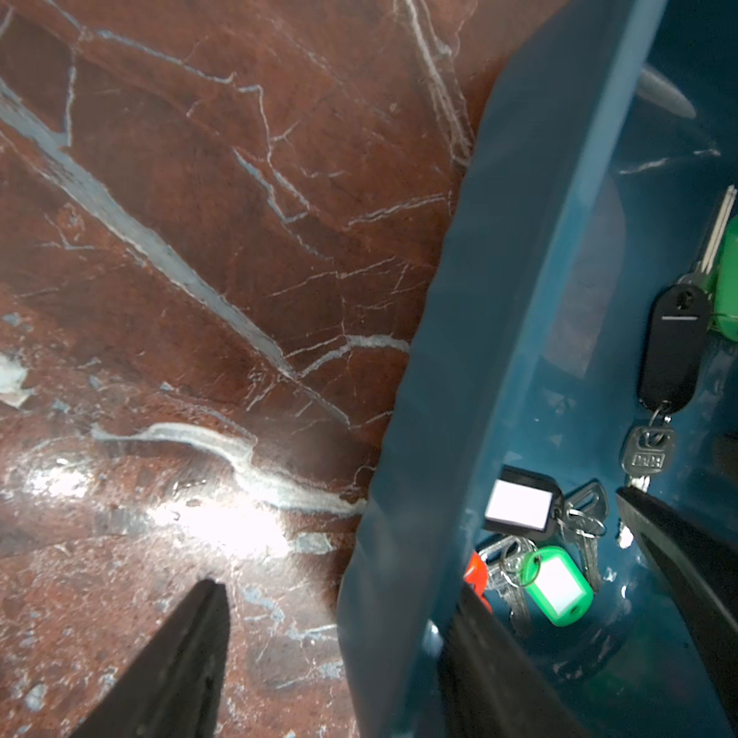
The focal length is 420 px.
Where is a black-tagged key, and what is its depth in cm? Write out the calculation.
Location: (678, 329)
Edges: (646, 342), (703, 353)
Size in the image = √((703 − 646)² + (353 − 342)²) = 58 px
True size ≈ 2.4 cm
Distance = focal length × true size ÷ size in the image = 420 × 2.4 ÷ 58 = 17.4 cm
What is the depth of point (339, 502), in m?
0.144
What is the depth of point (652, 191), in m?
0.150
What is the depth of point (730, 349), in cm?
16.8
